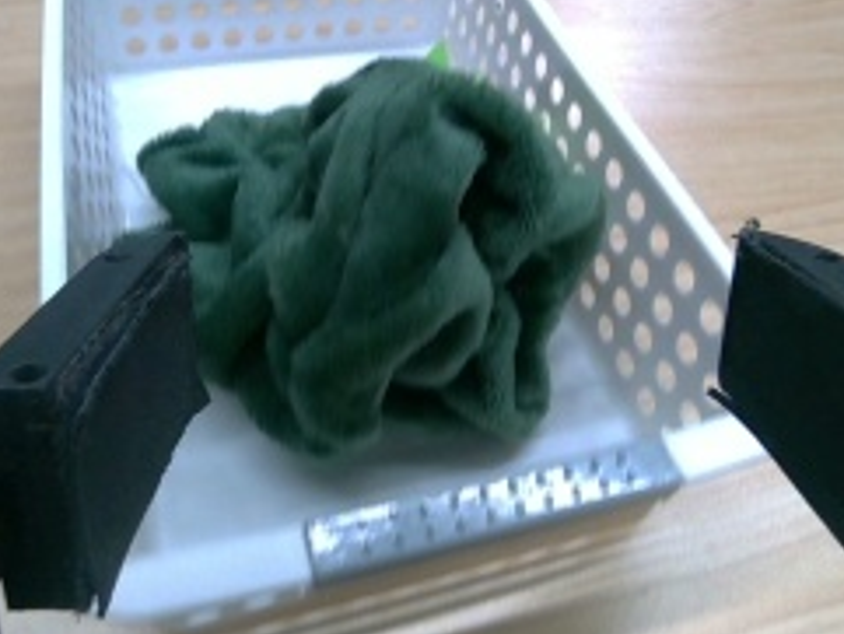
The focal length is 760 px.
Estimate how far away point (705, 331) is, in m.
0.208
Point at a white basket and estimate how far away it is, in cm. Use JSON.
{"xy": [404, 509], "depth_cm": 14.9}
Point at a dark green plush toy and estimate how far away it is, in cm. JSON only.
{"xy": [390, 218], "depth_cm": 17.4}
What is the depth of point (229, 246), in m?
0.239
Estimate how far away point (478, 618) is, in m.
0.206
